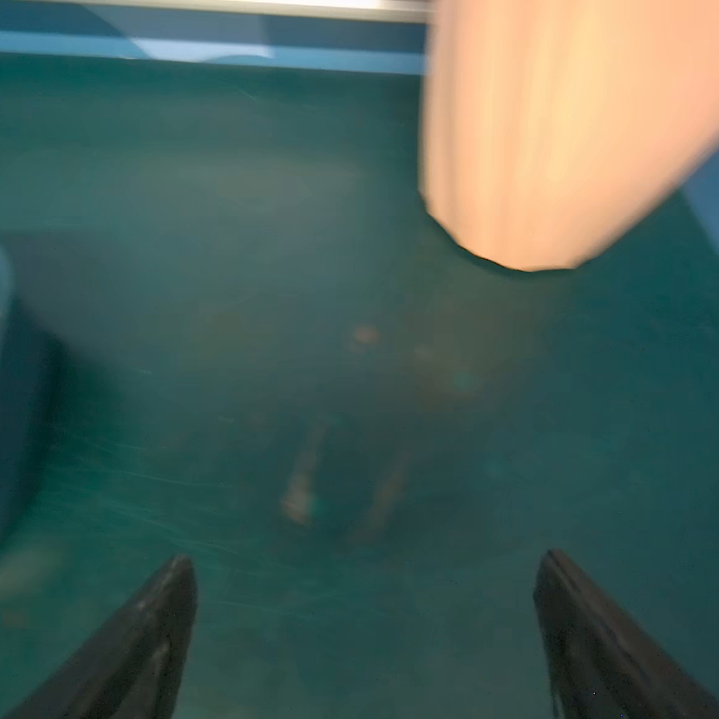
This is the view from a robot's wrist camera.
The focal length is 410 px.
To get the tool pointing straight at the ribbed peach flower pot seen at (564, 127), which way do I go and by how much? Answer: 9.7 centimeters right; 9.1 centimeters up
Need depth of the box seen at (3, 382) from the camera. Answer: 19.0 centimeters
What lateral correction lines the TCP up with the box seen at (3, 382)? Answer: 16.3 centimeters left
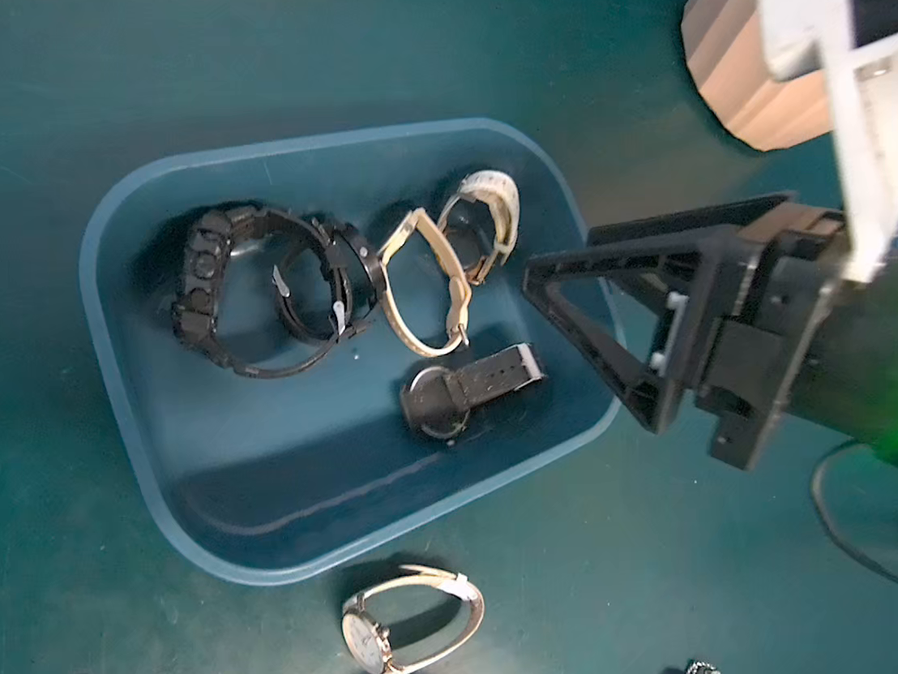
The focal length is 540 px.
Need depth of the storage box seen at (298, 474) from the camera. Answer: 26.7 centimeters
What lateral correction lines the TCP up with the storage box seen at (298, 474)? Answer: 3.9 centimeters left
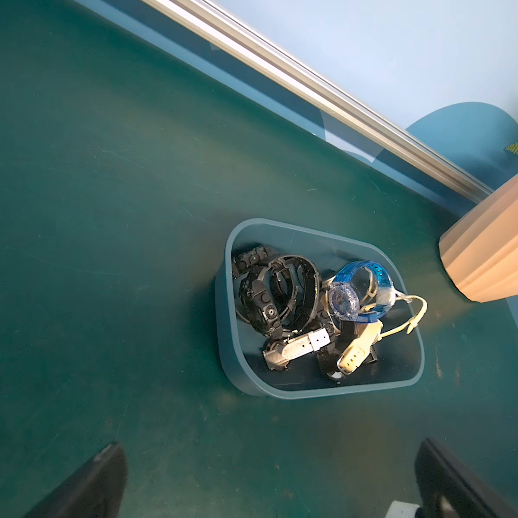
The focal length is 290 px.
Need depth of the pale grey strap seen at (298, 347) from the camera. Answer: 26.7 centimeters
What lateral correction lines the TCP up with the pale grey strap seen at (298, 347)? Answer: 2.5 centimeters right
